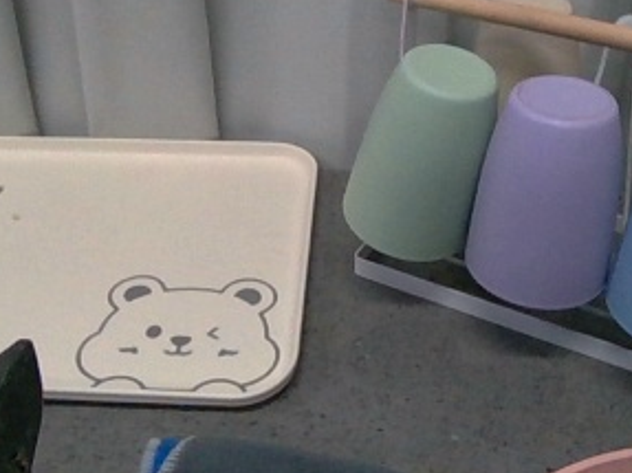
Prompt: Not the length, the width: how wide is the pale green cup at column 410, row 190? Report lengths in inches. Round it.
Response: Approx. 3in

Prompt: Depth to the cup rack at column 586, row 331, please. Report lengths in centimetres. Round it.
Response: Approx. 50cm

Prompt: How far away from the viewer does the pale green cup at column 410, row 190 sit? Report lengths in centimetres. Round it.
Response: Approx. 48cm

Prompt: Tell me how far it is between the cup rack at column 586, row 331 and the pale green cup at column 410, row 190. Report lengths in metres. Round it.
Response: Approx. 0.13m

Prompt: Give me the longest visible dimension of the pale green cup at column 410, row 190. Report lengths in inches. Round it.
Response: Approx. 5in

